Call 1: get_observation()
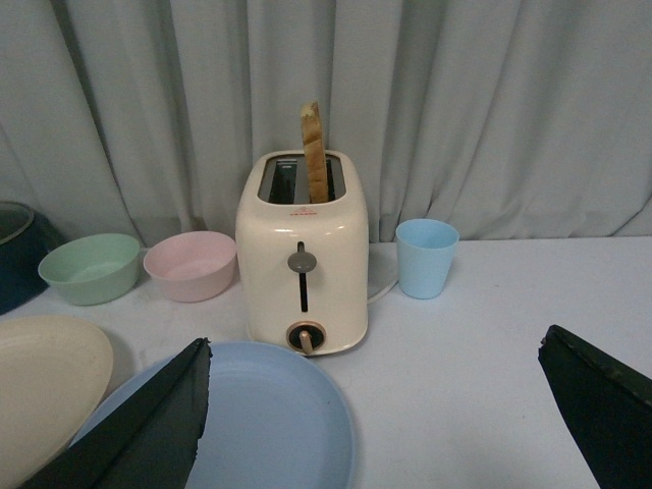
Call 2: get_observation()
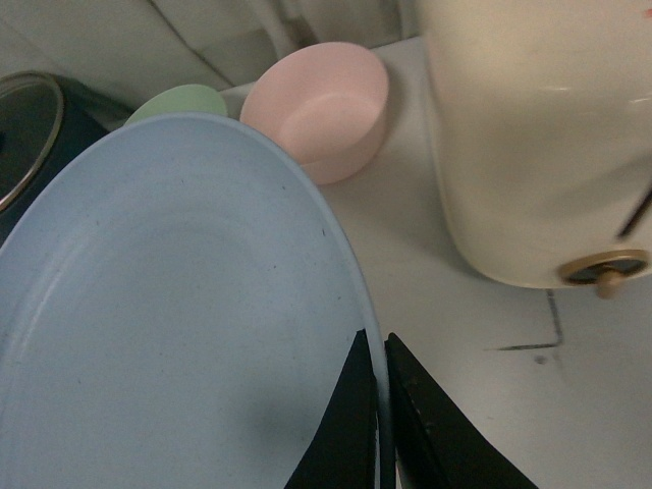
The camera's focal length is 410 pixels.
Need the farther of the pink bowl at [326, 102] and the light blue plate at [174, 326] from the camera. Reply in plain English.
The more distant is the pink bowl.
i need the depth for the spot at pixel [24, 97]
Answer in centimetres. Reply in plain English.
It's roughly 36.1cm from the lens.
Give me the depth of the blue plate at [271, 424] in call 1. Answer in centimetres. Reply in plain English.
I'd estimate 36.6cm.
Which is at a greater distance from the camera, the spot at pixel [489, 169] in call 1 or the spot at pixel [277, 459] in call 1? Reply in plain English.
The spot at pixel [489, 169] in call 1 is the farther one.
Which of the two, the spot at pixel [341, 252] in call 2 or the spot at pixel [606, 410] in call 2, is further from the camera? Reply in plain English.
The spot at pixel [606, 410] in call 2, I'd say.
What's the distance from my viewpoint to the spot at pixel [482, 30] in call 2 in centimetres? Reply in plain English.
The depth is 12.9cm.
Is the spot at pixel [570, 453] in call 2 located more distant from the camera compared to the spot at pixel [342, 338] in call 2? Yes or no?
Yes
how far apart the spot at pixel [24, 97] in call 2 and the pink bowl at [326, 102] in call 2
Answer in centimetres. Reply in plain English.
I'd say 27.2cm.
